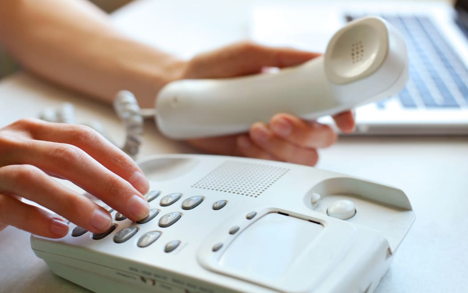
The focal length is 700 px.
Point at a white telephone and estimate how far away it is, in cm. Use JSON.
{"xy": [239, 230], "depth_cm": 38.3}
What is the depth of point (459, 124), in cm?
53.1
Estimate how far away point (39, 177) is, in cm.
39.7
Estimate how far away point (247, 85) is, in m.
0.521
